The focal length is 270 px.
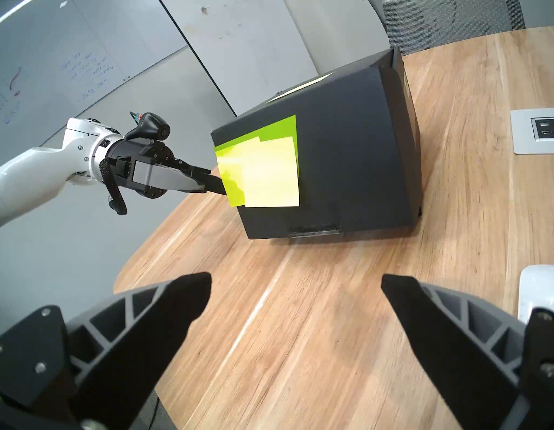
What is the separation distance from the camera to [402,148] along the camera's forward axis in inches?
9.41

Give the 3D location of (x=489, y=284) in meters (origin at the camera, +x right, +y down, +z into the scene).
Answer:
(0.196, 0.066, 0.213)

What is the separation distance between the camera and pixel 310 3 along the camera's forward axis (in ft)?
7.35

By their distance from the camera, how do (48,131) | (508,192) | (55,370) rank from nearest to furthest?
1. (55,370)
2. (508,192)
3. (48,131)

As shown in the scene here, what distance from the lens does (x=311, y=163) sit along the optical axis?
10.90 inches

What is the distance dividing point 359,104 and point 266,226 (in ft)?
0.63

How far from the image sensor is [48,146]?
4.703ft

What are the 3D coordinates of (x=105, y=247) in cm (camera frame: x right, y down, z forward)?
(-116.9, 22.4, 173.2)

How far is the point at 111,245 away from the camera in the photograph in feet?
5.76

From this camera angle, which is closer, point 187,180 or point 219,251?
point 187,180

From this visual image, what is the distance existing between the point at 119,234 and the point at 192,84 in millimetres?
1263

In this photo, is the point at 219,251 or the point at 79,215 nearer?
the point at 219,251

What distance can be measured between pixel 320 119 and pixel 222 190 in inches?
6.98

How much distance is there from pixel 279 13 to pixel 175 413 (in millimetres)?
2849

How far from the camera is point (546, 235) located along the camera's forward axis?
206mm

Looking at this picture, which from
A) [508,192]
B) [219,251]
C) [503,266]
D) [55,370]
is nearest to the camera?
[55,370]

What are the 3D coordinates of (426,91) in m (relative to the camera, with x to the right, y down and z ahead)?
(0.328, -0.273, 0.525)

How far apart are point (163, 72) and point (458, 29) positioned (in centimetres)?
191.3

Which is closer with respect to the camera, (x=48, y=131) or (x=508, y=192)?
(x=508, y=192)

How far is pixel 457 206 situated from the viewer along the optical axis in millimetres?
291

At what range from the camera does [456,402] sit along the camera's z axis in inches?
2.33

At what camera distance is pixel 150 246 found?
675 millimetres

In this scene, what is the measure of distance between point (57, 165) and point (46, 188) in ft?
0.12
